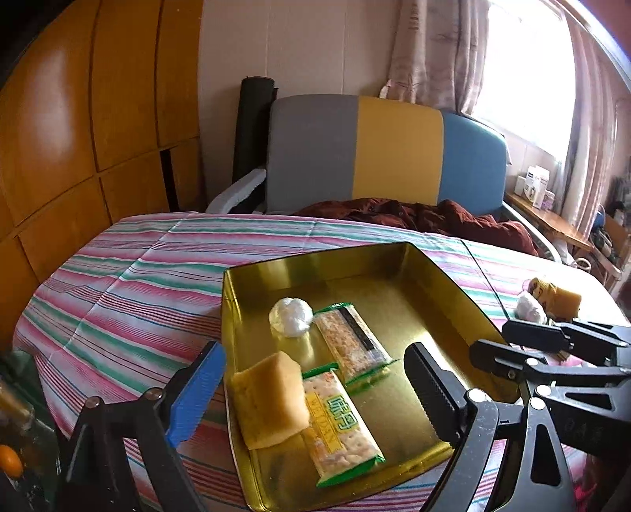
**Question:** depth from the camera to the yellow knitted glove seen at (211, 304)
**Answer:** Yellow knitted glove not visible.

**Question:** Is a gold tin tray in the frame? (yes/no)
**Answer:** Yes.

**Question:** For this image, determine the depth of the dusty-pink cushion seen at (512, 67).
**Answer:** No dusty-pink cushion visible.

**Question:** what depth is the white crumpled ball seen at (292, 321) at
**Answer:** 24.6 cm.

